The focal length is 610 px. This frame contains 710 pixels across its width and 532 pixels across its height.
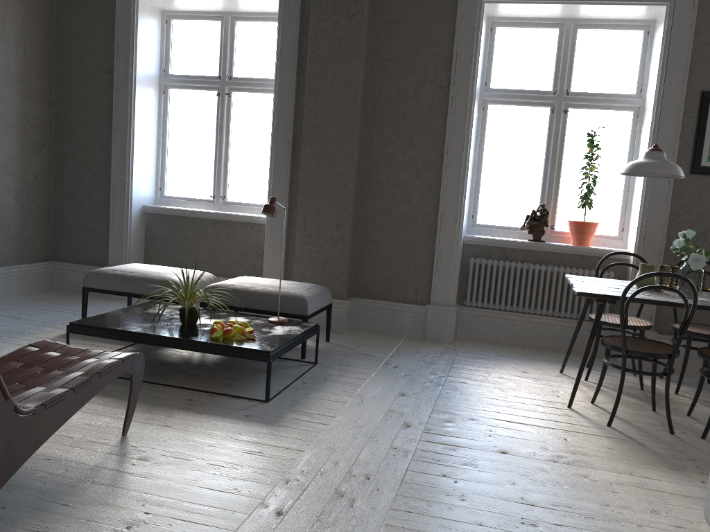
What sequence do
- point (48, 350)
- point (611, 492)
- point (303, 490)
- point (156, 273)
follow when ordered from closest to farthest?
point (303, 490)
point (611, 492)
point (48, 350)
point (156, 273)

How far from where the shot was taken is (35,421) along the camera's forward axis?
2288 millimetres

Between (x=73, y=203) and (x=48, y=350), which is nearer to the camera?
(x=48, y=350)

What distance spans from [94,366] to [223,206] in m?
3.42

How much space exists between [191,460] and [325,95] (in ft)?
10.8

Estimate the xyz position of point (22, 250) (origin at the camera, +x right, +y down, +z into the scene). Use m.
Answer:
(-3.30, -0.14, 5.64)

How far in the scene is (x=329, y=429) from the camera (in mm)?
3129

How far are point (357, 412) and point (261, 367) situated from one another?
96 centimetres

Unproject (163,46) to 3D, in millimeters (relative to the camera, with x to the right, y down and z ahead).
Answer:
(-2100, -2119, 5911)

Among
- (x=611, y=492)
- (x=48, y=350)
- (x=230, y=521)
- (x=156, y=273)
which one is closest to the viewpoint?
(x=230, y=521)

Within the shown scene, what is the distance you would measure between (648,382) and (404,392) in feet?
6.30

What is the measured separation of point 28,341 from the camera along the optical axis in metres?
4.24

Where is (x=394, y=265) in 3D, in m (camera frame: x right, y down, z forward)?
(0.11, 0.00, 5.24)

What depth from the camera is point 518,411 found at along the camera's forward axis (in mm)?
3628

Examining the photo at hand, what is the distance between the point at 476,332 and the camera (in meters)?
5.34

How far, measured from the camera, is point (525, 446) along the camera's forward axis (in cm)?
311

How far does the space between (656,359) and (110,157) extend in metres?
4.92

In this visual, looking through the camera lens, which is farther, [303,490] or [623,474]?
[623,474]

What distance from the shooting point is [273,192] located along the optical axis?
5.39 m

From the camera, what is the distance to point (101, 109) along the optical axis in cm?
572

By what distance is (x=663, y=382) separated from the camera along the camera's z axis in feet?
14.7

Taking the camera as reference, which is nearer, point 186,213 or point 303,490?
point 303,490

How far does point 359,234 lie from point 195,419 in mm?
2529
